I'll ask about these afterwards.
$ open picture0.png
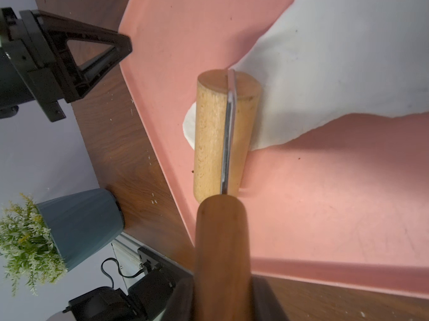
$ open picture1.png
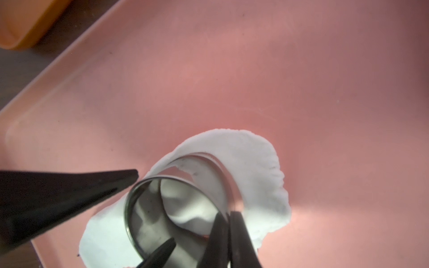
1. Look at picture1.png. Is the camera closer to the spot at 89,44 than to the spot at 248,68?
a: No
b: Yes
a: No
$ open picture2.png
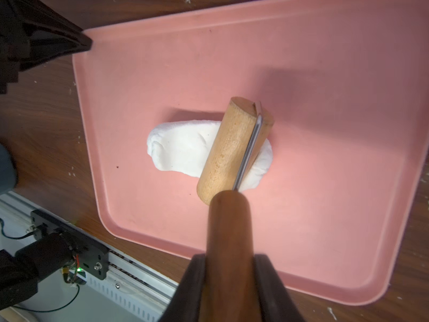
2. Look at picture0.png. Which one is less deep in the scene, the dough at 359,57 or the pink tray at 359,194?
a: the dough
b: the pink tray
a: the dough
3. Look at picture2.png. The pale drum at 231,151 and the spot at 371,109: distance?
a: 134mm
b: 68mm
a: 134mm
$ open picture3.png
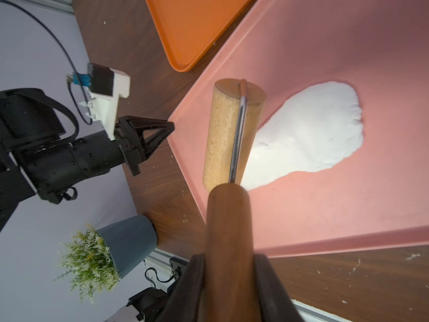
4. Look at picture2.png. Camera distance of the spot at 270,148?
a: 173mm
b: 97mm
a: 173mm
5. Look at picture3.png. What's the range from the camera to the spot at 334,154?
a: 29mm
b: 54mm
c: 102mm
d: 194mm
d: 194mm
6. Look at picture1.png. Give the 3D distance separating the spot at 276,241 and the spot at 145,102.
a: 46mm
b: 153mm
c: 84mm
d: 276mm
b: 153mm
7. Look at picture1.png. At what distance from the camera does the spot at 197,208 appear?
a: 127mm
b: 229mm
a: 127mm
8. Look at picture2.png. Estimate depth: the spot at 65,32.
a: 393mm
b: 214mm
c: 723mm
b: 214mm
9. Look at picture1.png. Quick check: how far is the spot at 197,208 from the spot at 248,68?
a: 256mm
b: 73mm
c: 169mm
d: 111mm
d: 111mm
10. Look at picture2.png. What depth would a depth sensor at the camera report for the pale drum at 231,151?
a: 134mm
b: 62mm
a: 134mm
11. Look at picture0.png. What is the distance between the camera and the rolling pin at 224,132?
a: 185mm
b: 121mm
b: 121mm
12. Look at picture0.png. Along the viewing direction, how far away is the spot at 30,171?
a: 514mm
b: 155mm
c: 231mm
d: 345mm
a: 514mm
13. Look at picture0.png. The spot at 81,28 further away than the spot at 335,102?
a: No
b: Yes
b: Yes
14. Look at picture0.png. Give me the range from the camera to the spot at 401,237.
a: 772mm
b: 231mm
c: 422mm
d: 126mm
d: 126mm
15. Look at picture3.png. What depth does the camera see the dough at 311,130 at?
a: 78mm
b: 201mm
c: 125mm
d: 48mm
b: 201mm
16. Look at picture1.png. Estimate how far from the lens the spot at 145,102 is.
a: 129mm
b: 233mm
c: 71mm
a: 129mm
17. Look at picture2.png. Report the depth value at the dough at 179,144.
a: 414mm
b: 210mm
b: 210mm
